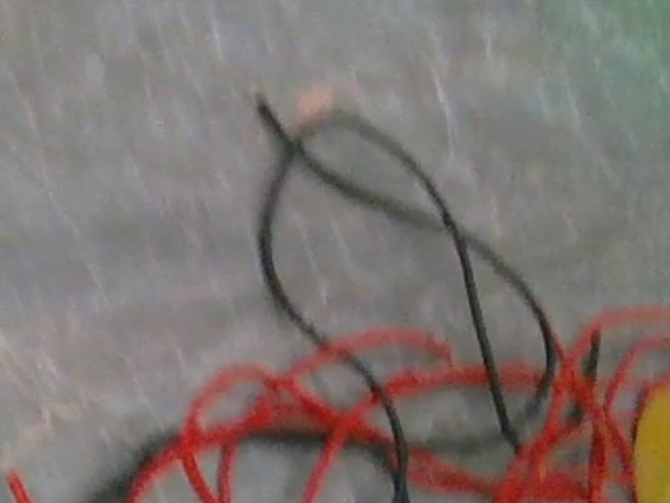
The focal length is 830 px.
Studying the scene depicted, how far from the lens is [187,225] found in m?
0.28

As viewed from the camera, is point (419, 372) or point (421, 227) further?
point (421, 227)

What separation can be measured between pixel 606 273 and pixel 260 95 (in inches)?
6.46

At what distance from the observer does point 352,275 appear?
30.2 cm

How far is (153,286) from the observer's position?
26.2 centimetres

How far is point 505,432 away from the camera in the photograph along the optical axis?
311 mm

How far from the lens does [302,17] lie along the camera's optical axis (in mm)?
329

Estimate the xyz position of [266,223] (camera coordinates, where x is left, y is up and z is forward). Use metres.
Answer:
(0.024, 0.010, 0.290)

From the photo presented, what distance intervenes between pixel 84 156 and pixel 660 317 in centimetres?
25.0

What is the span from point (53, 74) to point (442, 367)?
171 mm

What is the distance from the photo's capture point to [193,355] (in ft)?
0.86

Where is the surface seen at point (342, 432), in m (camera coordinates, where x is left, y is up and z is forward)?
(-0.002, -0.060, 0.275)

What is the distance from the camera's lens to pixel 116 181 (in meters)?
0.27

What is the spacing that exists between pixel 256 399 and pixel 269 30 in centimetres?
14.1

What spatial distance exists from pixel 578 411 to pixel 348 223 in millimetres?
116

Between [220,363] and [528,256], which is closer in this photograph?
[220,363]

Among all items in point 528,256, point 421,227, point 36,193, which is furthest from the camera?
point 528,256

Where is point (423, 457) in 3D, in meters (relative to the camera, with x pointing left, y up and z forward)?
(-0.031, -0.072, 0.291)

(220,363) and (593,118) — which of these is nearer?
(220,363)

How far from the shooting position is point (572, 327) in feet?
1.13

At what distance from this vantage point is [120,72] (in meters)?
0.28

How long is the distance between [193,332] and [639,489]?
0.14 metres

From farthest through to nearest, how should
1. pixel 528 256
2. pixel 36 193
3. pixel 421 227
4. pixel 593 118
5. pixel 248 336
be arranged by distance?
pixel 593 118 > pixel 528 256 > pixel 421 227 > pixel 248 336 > pixel 36 193
